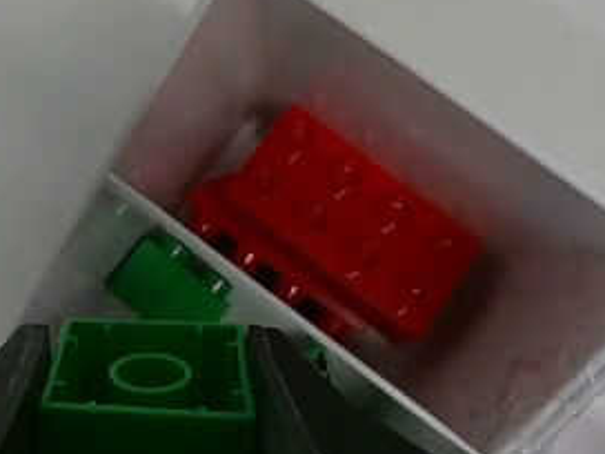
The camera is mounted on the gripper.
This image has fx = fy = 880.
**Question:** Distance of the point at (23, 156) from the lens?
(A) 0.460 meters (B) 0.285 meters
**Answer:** B

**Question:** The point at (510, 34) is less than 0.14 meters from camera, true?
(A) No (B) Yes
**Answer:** A

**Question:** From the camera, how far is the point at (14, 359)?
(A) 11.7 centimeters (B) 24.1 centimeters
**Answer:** A

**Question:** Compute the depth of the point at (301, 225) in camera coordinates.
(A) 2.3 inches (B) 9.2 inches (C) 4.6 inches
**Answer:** B

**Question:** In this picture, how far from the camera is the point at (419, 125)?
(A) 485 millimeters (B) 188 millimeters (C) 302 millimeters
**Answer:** B

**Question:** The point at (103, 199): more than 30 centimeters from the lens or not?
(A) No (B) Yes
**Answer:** A

